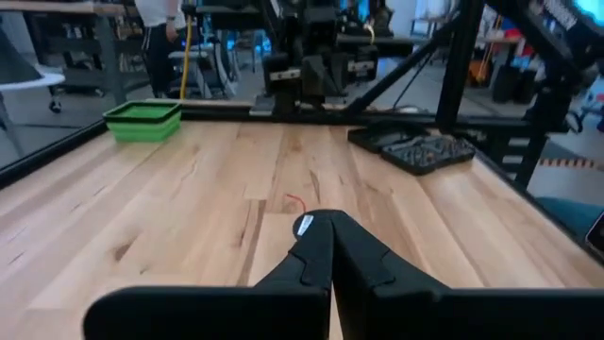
(1) I'm checking: the spot at pixel [491, 154] further than 100cm from the camera? True or false?
Solution: False.
(2) How far away does the spot at pixel [345, 127] sit from the point where this was shot, in centimetres? Roughly is fine.
Solution: 67cm.
(3) Where along the depth axis is the spot at pixel [8, 130], counting from the camera, in centimetres? Roughly is fine.
Solution: 172cm.
(4) Straight-line distance, the spot at pixel [553, 73] to the spot at pixel [491, 154], in centimetres? Roughly is fine.
Solution: 21cm.
(5) Where along the depth axis is the spot at pixel [553, 73], counting from the camera, in centimetres? Roughly is fine.
Solution: 67cm.
(6) Identify whichever of the spot at pixel [426, 48] and the spot at pixel [172, 216] lies farther from the camera.
Solution: The spot at pixel [426, 48].
(7) need distance the spot at pixel [8, 130] to the spot at pixel [538, 142]
Measure in centimetres. Roughly is fine.
Solution: 246cm.
